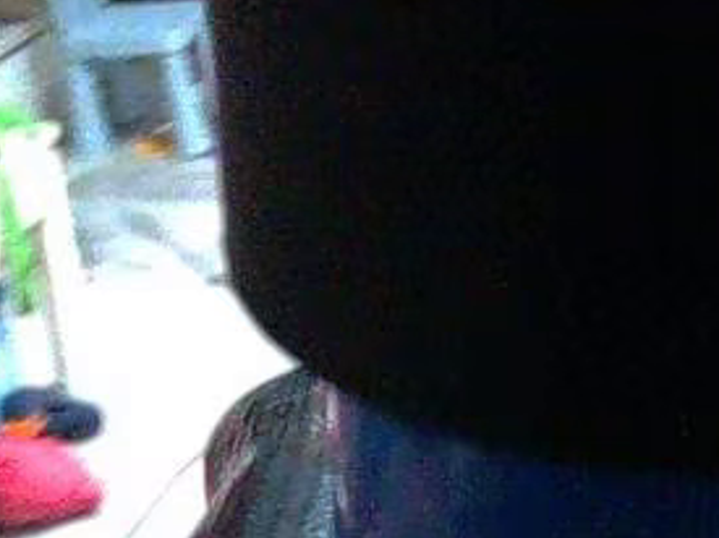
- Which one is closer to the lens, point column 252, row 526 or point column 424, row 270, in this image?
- That's point column 424, row 270.
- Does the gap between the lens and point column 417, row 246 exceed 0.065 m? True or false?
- false
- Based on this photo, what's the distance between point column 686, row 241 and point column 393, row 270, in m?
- The distance is about 0.011 m.
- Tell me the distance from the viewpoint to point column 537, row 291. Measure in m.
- The depth is 0.039 m.
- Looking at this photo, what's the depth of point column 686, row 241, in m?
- Its depth is about 0.037 m.
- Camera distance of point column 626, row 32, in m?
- Depth: 0.035 m.
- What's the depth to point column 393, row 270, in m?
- Roughly 0.040 m.
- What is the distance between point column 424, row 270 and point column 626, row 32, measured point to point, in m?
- Just about 0.011 m.
